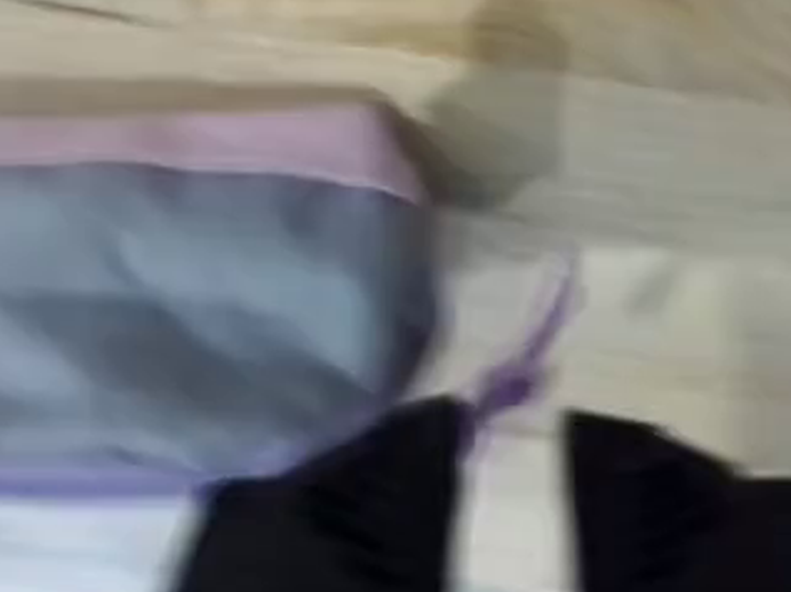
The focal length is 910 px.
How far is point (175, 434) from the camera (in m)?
0.213
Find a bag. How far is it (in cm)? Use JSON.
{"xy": [73, 289], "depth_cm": 20.7}
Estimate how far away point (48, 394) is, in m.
0.203
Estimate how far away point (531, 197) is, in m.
0.252
